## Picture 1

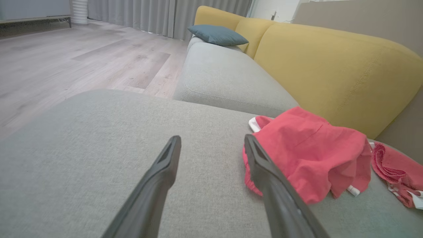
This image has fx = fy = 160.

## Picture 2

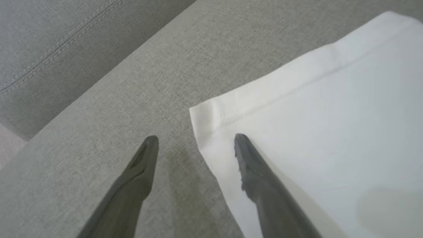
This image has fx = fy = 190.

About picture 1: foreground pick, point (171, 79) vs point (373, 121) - point (373, 121)
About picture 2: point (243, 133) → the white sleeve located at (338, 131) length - 5 centimeters
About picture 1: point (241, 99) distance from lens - 62 centimeters
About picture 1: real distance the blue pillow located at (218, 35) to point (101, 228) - 168 centimeters
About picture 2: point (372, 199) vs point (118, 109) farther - point (118, 109)
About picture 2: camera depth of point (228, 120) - 11 centimeters
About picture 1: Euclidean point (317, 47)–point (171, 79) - 116 centimeters
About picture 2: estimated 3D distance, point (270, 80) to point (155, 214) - 10 centimeters
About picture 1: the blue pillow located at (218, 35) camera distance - 152 centimeters
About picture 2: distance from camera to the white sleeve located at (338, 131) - 10 centimeters
